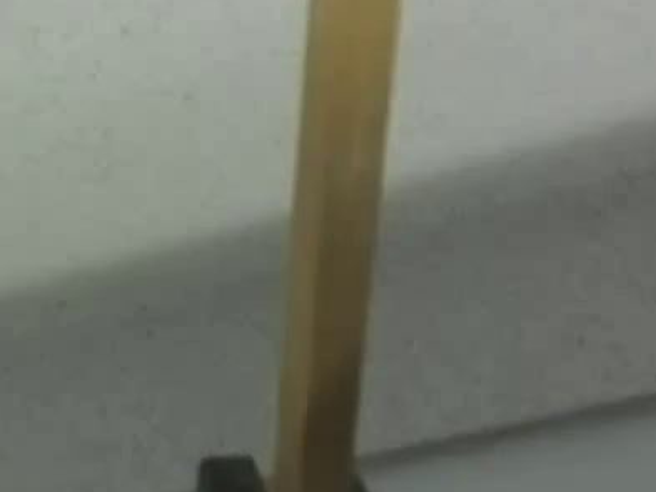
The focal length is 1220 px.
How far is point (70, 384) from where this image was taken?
527 millimetres

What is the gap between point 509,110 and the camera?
0.483 m

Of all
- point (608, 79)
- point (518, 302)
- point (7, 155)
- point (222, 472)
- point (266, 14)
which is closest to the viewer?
point (222, 472)

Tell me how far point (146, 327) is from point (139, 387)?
0.027m

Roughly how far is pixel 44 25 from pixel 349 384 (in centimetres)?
25.8

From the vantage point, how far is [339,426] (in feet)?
0.489

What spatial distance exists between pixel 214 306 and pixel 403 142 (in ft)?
0.356

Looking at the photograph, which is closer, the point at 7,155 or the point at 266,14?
the point at 266,14

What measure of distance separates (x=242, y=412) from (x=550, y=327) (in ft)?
0.410

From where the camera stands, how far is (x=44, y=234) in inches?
19.05

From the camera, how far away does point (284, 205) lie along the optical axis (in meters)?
0.508

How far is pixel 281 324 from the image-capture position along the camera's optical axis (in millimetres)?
528

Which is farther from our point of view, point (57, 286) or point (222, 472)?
point (57, 286)

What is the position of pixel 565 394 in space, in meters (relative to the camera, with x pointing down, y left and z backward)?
(0.059, -0.089, -0.503)

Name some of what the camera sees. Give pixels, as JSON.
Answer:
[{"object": "handle", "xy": [349, 80]}]

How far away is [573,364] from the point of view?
0.507 metres

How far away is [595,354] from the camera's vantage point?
0.509 metres

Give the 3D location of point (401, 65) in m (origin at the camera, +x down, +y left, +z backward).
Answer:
(-0.060, -0.023, -0.442)
